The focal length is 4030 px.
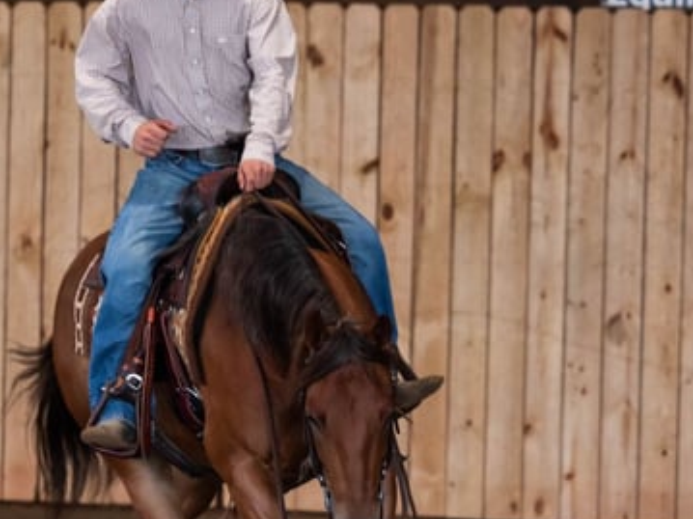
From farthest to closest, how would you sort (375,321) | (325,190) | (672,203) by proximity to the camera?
(672,203)
(325,190)
(375,321)

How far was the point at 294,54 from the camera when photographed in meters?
12.7

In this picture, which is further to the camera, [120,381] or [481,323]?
[481,323]

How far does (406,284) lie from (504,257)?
463mm

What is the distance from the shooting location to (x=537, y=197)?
17800 mm

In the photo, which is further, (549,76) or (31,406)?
(549,76)

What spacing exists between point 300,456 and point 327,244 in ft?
2.09

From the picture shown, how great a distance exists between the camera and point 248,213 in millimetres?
11797

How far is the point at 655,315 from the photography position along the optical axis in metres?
17.7

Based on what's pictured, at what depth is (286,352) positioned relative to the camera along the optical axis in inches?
442

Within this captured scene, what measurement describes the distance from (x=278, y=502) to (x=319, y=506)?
21.8ft

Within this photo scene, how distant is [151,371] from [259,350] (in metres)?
0.88

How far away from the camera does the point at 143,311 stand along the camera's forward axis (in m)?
12.3

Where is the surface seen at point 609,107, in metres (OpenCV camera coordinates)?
(1.15, -0.67, 17.75)

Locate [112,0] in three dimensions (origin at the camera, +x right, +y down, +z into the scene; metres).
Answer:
(-0.74, -0.82, 12.82)

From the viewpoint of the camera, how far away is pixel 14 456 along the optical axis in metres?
18.4

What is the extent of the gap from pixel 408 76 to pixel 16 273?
2005mm

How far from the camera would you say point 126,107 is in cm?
1265

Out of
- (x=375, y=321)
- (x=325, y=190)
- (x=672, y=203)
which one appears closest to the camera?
(x=375, y=321)

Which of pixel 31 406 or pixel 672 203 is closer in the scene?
pixel 31 406

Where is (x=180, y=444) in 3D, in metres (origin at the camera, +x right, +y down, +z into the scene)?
(-0.52, 0.58, 12.65)

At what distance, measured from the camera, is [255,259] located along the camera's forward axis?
1146cm

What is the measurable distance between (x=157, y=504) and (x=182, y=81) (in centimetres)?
133
